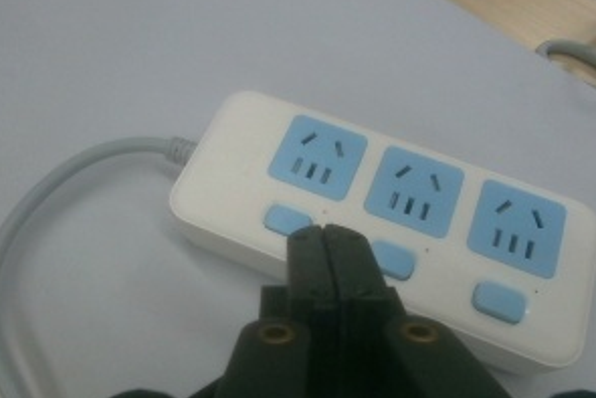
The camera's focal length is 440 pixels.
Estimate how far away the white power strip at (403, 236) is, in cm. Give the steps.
Real size: about 16.5 cm
Opposite edges: (190, 160), (589, 302)
Size in the image = sqrt((589 - 190)^2 + (302 - 160)^2) = 424 px
Depth = focal length * real size / size in the image = 440 * 16.5 / 424 = 17.1 cm
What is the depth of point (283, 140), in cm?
19.0
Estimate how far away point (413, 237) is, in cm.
17.2
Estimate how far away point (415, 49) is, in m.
0.249
